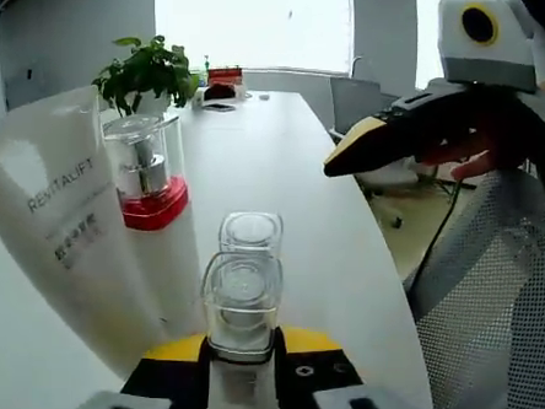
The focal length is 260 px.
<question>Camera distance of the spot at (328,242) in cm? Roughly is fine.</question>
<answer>Seen from the camera, the spot at (328,242) lies at a depth of 31cm.</answer>
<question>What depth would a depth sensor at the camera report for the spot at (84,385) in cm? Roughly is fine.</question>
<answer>The spot at (84,385) sits 12cm from the camera.</answer>
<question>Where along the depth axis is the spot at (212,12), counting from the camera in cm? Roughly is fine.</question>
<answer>The spot at (212,12) appears at a camera distance of 185cm.</answer>
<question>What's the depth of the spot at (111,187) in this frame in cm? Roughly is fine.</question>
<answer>The estimated depth of the spot at (111,187) from the camera is 9cm.</answer>
